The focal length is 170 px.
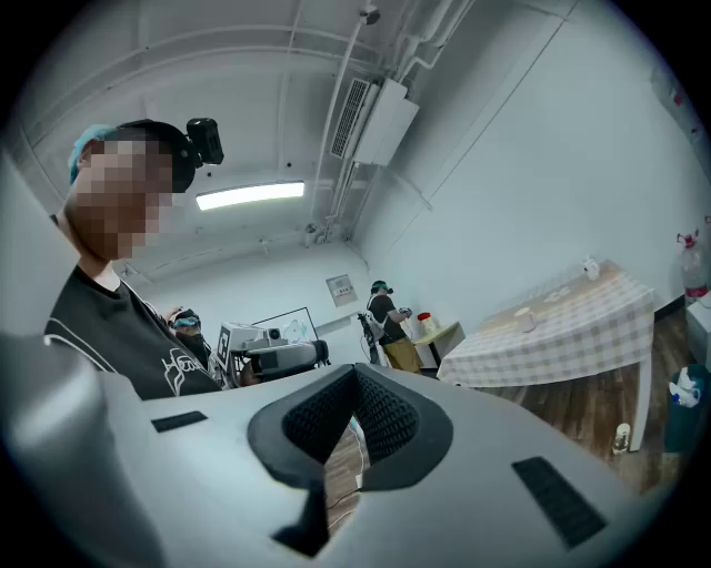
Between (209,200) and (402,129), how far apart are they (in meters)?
2.163

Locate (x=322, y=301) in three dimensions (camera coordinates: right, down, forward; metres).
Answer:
(-0.536, 0.319, 2.718)

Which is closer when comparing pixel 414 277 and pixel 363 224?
pixel 414 277

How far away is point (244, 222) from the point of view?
2201mm

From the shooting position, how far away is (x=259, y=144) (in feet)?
4.656

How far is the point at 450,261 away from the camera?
169.9cm

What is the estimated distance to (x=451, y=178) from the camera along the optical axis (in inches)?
54.19

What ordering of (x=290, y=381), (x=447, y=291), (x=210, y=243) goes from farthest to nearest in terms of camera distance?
(x=210, y=243), (x=447, y=291), (x=290, y=381)

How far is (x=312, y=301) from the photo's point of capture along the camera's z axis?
2.667m

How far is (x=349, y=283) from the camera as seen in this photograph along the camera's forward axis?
9.852 ft

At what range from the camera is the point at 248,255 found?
2595 mm

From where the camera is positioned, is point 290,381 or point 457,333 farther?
point 457,333

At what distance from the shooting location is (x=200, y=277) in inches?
85.90

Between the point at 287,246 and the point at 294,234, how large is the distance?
0.394 m

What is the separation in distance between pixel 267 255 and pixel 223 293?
0.939 m

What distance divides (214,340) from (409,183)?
3453mm

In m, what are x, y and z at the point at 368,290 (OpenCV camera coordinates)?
(0.243, 0.152, 3.084)
